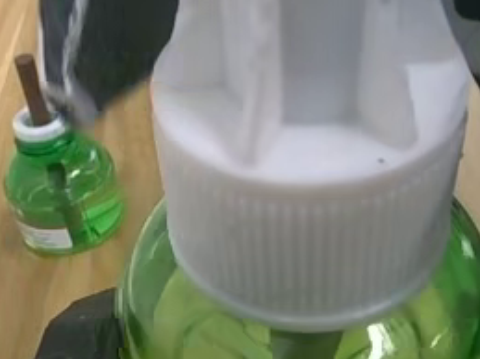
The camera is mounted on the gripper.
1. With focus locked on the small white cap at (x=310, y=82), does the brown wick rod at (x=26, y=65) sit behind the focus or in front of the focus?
behind the focus
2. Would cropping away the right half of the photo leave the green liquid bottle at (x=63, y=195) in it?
yes
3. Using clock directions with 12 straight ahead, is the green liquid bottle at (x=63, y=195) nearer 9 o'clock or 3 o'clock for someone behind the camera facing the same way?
9 o'clock
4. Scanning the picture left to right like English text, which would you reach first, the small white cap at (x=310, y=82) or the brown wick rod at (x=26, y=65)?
the brown wick rod
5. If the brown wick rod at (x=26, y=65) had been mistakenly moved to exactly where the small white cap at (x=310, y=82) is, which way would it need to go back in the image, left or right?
left
